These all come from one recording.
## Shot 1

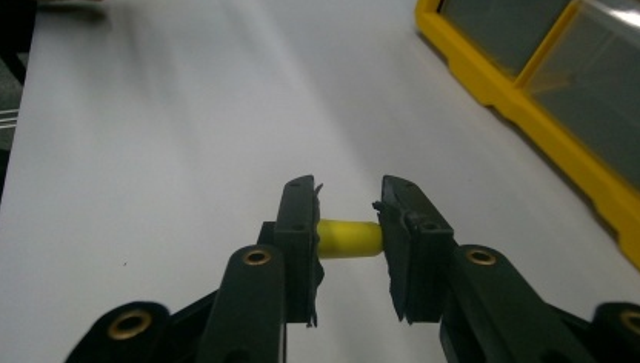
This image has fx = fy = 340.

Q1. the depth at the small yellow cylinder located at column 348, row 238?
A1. ~8.5 cm

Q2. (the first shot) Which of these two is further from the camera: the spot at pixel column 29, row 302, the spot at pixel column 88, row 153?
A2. the spot at pixel column 88, row 153

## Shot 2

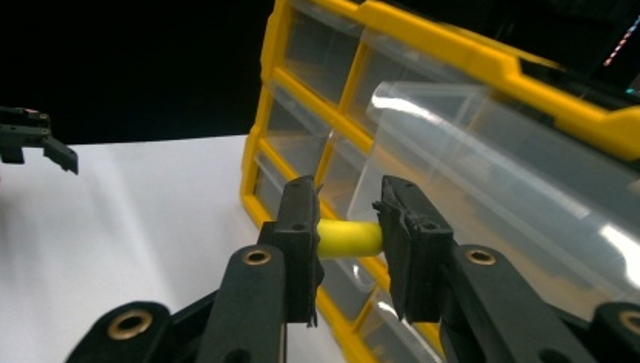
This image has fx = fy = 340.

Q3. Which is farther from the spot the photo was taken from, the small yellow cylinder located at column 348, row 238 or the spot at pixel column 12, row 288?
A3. the spot at pixel column 12, row 288

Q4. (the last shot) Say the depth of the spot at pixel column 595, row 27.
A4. ~127.4 cm

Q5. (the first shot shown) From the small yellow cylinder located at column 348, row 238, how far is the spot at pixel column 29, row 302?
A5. ~16.0 cm

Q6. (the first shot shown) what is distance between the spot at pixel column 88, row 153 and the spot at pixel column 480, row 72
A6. ~29.4 cm

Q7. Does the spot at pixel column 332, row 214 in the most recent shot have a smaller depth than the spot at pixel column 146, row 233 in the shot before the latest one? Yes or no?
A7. no

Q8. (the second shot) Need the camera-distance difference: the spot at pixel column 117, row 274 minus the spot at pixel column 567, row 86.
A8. ~13.3 cm

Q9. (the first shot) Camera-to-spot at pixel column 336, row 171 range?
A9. ~22.1 cm

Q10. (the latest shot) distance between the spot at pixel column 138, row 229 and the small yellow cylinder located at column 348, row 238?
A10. ~40.3 cm

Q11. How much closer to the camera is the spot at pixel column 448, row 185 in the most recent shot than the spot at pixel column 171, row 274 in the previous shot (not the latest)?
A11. 3.1 cm

